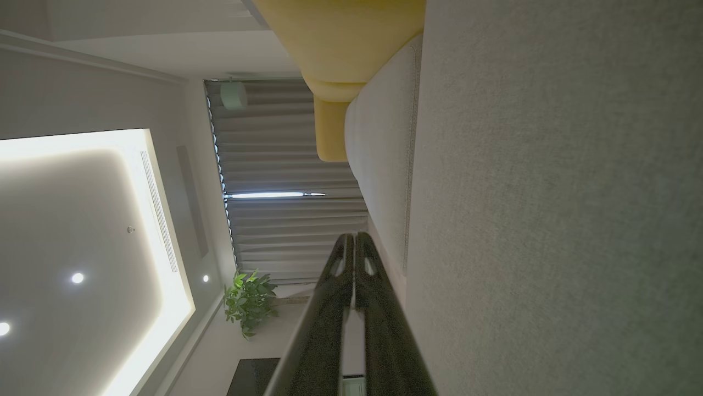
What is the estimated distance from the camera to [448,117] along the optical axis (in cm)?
25.6

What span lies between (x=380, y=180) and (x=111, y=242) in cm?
269.7

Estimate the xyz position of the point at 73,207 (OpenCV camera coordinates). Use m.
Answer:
(-2.070, -0.092, 1.930)

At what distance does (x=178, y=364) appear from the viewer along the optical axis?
9.421 feet

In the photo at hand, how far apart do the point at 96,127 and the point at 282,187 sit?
2033 millimetres

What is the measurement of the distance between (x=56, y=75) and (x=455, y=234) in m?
2.780

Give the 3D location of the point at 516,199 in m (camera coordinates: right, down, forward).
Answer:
(0.100, -0.013, 0.163)

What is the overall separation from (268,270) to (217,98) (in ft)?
8.161

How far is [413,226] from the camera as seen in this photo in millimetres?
390

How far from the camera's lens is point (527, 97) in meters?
0.152

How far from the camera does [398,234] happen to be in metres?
0.647

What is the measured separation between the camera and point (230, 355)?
3025 mm

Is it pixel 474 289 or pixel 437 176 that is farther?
pixel 437 176

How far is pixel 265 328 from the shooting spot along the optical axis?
341.4cm

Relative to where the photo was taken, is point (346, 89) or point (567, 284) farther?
point (346, 89)

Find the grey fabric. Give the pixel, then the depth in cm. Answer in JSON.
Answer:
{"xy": [550, 220], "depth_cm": 14.0}

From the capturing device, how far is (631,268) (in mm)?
102

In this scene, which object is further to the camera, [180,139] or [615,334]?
[180,139]
